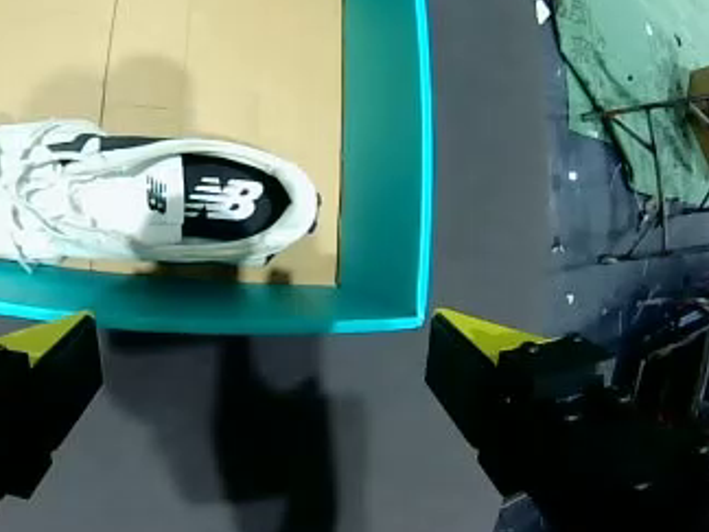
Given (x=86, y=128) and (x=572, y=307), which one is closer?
(x=86, y=128)

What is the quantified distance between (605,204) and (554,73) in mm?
580

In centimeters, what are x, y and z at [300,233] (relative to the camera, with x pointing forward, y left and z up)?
(27.7, 3.2, 2.0)

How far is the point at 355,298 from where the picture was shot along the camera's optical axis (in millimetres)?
355

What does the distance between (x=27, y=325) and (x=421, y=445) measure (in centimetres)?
40.7

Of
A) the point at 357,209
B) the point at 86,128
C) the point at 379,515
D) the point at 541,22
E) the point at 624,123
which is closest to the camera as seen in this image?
the point at 86,128

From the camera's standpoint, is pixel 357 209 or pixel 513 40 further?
pixel 513 40

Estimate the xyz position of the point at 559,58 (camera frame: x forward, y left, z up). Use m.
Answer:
(1.565, -0.838, 0.744)

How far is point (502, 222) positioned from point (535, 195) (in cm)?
6.2

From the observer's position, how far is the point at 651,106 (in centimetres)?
145.9

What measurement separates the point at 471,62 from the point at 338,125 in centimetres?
18.0

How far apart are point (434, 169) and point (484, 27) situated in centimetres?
18.4

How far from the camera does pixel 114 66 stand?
0.317m

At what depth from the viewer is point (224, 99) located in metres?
0.360

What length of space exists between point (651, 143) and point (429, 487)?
160.0 centimetres

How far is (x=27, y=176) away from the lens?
23.9cm

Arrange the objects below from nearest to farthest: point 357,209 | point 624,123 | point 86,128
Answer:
point 86,128 < point 357,209 < point 624,123

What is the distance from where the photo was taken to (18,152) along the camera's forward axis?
0.241 metres

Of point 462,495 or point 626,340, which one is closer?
point 462,495

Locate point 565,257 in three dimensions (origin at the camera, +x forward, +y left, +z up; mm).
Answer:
(1654, -809, -7)

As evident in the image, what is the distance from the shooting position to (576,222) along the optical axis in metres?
1.665

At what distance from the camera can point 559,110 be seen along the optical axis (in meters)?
1.581

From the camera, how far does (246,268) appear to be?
384mm
